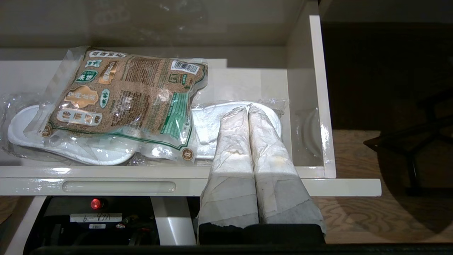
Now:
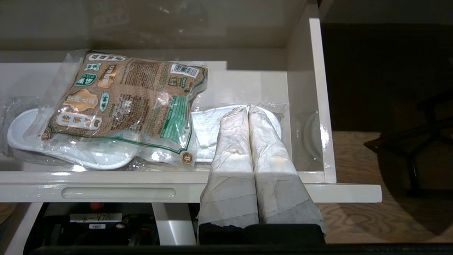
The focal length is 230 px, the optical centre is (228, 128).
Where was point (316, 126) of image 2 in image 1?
[316, 123]
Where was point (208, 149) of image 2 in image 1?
[208, 145]
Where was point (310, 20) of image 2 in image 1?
[311, 17]
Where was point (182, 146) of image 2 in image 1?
[183, 142]
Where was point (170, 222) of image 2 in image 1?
[169, 219]
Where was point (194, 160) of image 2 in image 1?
[195, 156]
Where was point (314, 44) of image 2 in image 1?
[314, 40]
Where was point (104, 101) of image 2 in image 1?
[104, 97]
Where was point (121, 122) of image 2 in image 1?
[121, 118]
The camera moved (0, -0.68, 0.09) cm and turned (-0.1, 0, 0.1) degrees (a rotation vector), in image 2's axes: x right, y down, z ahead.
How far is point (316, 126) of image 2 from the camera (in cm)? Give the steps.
Same point in image 1: (316, 123)
Lens distortion: small
Corrected for the turn = (316, 123) rotated by (0.1, 0, -0.1) degrees = (316, 122)
Parallax in y = 122 - 126 = -4 px, too small to triangulate
Depth by eye ~ 33.5 cm
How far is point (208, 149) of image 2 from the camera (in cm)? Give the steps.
Same point in image 1: (208, 145)
Lens distortion: small
Corrected for the turn = (208, 145) rotated by (0.1, 0, -0.1) degrees = (208, 145)
Parallax in y = 145 - 149 = -4 px, too small to triangulate
Depth by eye ~ 42.2 cm
